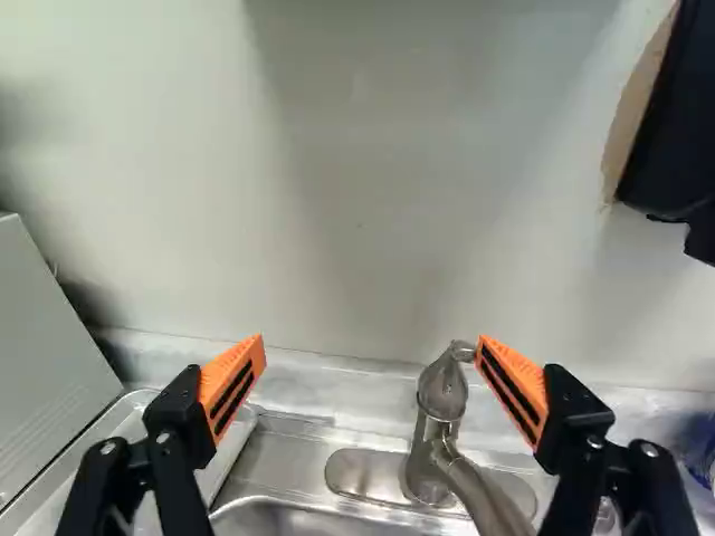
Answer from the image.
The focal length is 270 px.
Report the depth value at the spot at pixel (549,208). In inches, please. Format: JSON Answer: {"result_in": 10.0}
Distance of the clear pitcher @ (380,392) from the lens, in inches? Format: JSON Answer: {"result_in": null}
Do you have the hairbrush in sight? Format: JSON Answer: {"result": false}
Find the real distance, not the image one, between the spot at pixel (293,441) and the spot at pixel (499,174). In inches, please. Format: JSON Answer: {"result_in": 16.6}
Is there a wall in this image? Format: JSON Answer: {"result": true}
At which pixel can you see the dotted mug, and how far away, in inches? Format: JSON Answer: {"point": null, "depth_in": null}
